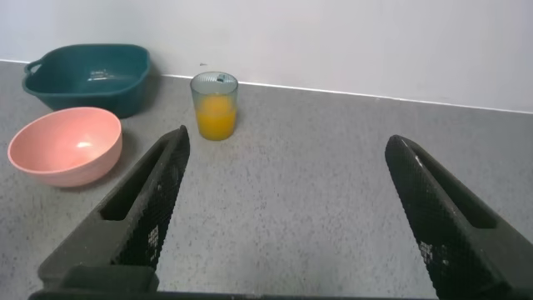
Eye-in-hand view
Operator: Looking at the cup, how wide is it? Use inches.
Robot: 2.9 inches
Operator: What's the z-distance of the cup from the camera? Use inches.
Robot: 18.4 inches
Operator: What is the length of the cup at its widest or tallest, whichever is longer? Use inches.
Robot: 5.2 inches
